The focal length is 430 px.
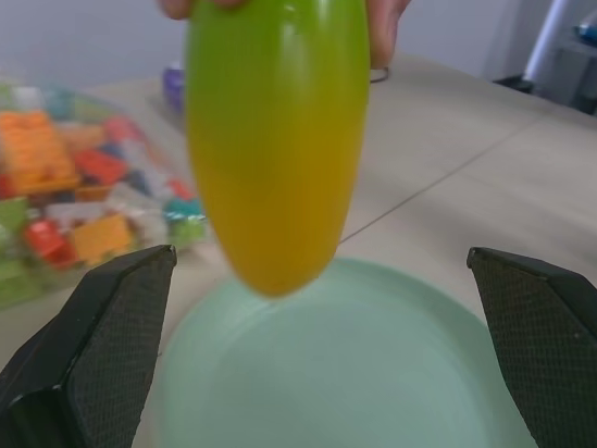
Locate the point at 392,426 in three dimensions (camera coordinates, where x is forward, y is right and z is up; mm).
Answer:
(215, 47, -102)

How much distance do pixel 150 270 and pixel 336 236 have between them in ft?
0.202

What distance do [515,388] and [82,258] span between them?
0.231m

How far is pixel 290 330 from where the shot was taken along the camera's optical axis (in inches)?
10.01

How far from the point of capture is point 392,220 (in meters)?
0.374

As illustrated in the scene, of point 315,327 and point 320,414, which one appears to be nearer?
point 320,414

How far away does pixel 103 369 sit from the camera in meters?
0.063

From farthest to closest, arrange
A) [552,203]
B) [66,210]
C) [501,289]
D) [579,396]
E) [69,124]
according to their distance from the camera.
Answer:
[552,203] > [69,124] > [66,210] > [501,289] > [579,396]

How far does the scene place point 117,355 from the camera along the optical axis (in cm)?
6.8

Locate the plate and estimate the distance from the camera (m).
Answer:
(394,399), 0.227 m

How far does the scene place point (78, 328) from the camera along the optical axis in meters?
0.061

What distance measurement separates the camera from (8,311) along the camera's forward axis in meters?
0.244

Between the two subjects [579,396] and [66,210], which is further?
[66,210]

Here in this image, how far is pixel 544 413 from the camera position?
0.249ft

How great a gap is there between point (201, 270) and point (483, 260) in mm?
225

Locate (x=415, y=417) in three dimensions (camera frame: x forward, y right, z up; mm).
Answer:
(220, 60, -100)

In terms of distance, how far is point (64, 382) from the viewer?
5.4 centimetres

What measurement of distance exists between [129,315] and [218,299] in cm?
18.2

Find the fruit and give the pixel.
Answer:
(275, 128)
